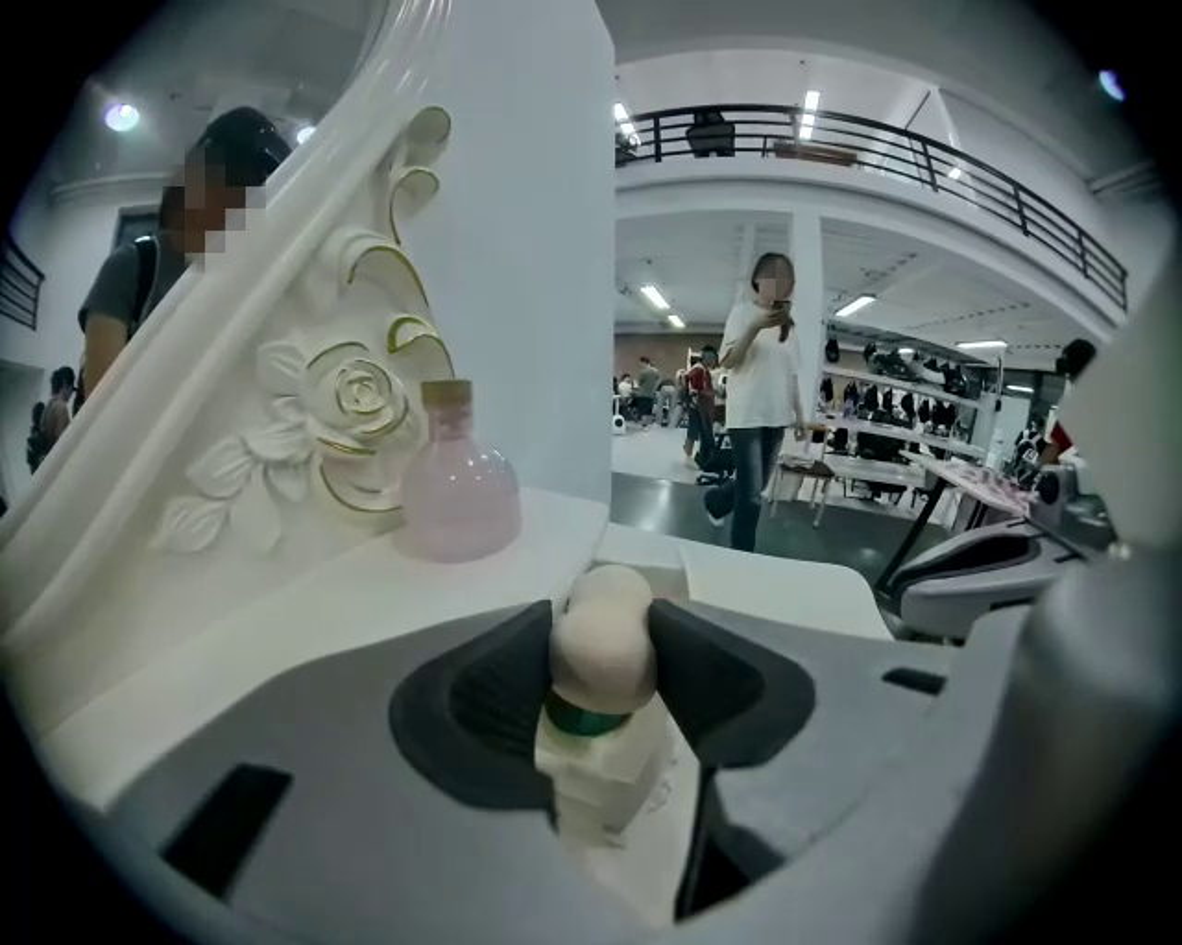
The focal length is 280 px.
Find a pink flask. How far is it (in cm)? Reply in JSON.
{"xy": [458, 497], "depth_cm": 15.2}
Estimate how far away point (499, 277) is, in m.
0.263
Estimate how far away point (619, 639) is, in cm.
8.4
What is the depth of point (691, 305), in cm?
395.4
